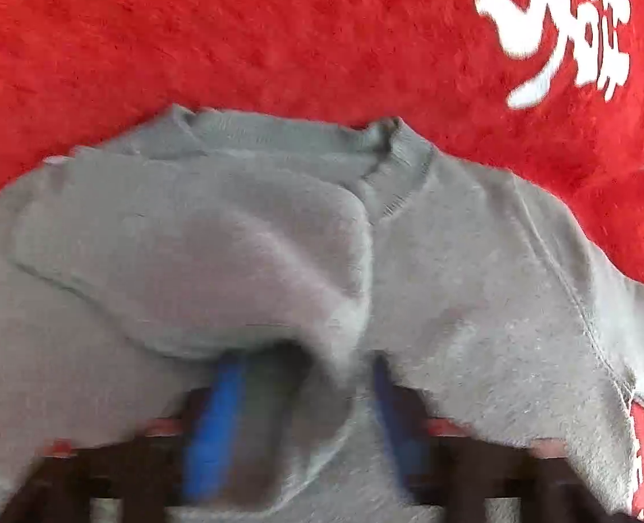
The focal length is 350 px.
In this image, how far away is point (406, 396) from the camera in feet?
0.323

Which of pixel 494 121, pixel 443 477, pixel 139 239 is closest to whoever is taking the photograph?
pixel 443 477

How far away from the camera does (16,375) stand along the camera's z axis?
117 millimetres

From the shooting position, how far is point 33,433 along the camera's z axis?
0.106 metres

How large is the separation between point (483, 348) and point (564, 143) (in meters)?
0.170

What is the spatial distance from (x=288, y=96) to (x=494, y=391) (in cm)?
18.5

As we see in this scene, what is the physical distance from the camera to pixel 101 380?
123mm

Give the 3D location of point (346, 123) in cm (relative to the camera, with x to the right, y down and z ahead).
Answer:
(1.5, -8.4, 20.5)

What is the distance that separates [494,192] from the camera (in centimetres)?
21.4

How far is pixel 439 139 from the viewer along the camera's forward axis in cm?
22.0

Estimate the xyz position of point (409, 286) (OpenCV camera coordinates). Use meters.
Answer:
(0.044, 0.013, 0.175)

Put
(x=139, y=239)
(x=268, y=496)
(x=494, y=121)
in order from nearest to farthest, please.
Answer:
(x=268, y=496)
(x=139, y=239)
(x=494, y=121)

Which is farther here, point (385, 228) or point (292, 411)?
point (385, 228)

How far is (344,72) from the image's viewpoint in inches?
6.68

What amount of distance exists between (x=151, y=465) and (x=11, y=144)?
210 millimetres

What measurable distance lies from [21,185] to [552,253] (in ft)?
1.130

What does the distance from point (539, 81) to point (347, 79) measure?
120 millimetres

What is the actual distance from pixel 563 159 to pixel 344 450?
257 mm

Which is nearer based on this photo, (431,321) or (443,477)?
(443,477)

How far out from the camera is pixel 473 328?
16.8 cm

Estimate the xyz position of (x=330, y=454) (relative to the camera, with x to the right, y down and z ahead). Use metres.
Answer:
(0.004, 0.072, 0.118)

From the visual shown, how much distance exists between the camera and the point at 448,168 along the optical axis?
21.9 centimetres

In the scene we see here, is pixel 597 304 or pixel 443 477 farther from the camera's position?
pixel 597 304
